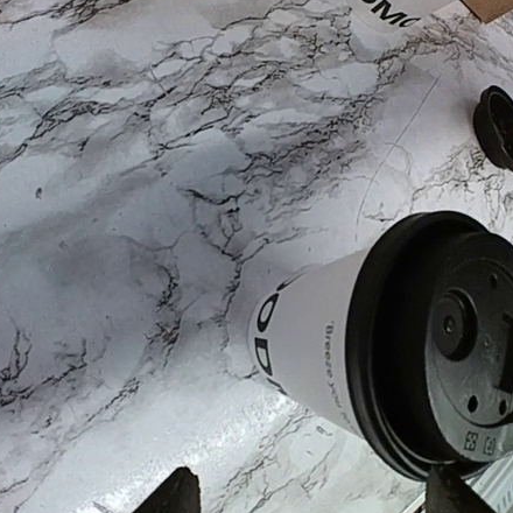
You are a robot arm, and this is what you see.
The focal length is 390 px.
<question>you're the gripper. is the lidless white cup seen at (387, 12) less than 20 inches from your fingertips? (Y/N)</question>
<answer>Y</answer>
